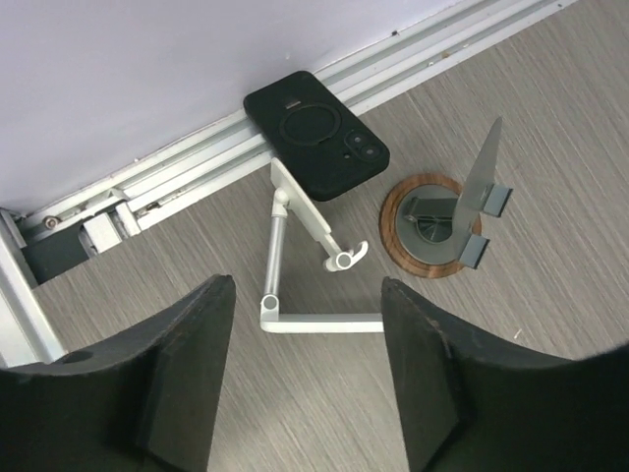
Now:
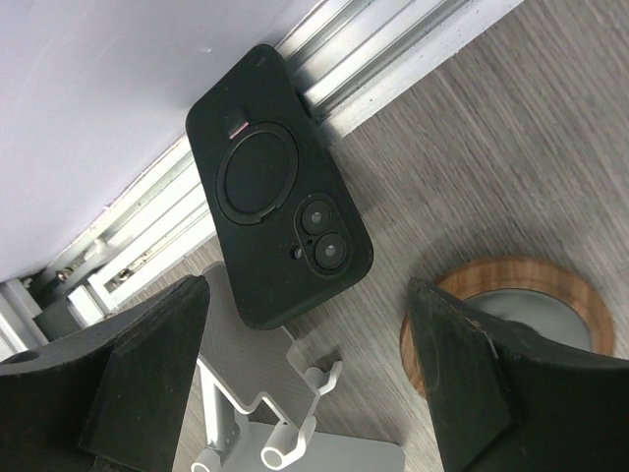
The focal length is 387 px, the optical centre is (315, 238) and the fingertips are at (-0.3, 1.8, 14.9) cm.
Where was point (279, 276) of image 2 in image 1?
[337, 166]
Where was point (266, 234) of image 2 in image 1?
[323, 149]
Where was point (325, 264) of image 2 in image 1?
[368, 157]
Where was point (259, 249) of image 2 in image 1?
[320, 156]
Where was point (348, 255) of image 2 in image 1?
[381, 152]
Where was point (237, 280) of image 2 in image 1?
[305, 172]
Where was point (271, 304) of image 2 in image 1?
[334, 178]
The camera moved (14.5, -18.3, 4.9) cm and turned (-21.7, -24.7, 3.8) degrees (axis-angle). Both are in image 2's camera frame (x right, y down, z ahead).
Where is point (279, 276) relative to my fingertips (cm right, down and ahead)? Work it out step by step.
In image 1: (337, 166)
Lens distortion: small
Without the rotation = (337, 166) rotated by (21.7, 24.7, -3.8) degrees = (531, -42)
Shift in y = -42 − 276 = -318 px
Pixels from centre = -42 − 238 = -280 px
Depth = (focal length × move down − pixels from centre × move ahead) / shift = (387 × (-18.3) − (-280) × 4.9) / (-318) = (-7082.1 − (-1372)) / (-318) = -5710.1 / (-318) = 18.0 cm
Right of the camera = (x − centre x) × depth / focal length = (279 − 315) × 18.0 / 387 = -1.7 cm
Down from the camera = (y − centre y) × depth / focal length = (276 − 238) × 18.0 / 387 = 1.8 cm
From the fingertips = (right, down, depth) − fingertips = (-1.7, 1.8, 18.0) − (-0.3, 1.8, 14.9) = (-1.4, 0.0, 3.1) cm
Would the fingertips close on that exact spot? no
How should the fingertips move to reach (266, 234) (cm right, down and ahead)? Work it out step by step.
In image 1: (323, 149)
Lens distortion: small
Without the rotation = (323, 149) rotated by (21.7, 24.7, -3.8) degrees = (511, -63)
Shift in y = -63 − 234 = -297 px
Pixels from centre = -63 − 238 = -301 px
Depth = (focal length × move down − pixels from centre × move ahead) / shift = (387 × (-18.3) − (-301) × 4.9) / (-297) = (-7082.1 − (-1474.9)) / (-297) = -5607.2 / (-297) = 18.9 cm
Right of the camera = (x − centre x) × depth / focal length = (266 − 315) × 18.9 / 387 = -2.4 cm
Down from the camera = (y − centre y) × depth / focal length = (234 − 238) × 18.9 / 387 = -0.2 cm
From the fingertips = (right, down, depth) − fingertips = (-2.4, -0.2, 18.9) − (-0.3, 1.8, 14.9) = (-2.1, -2.0, 4.0) cm
Would the fingertips close on that exact spot? no
